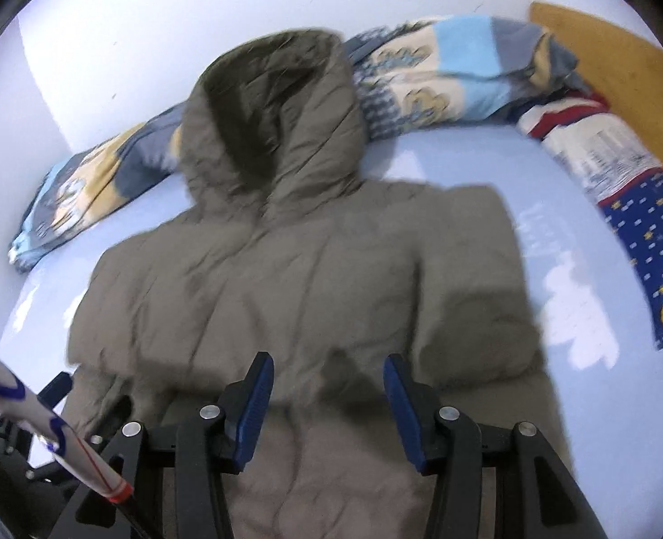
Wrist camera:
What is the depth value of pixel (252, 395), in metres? 0.078 m.
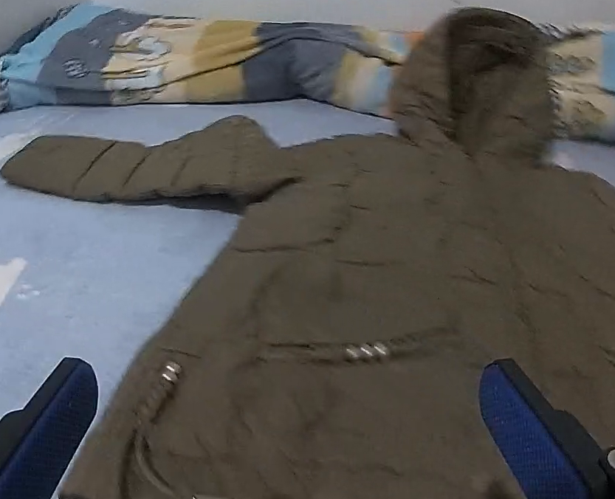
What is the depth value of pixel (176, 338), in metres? 0.292 m.
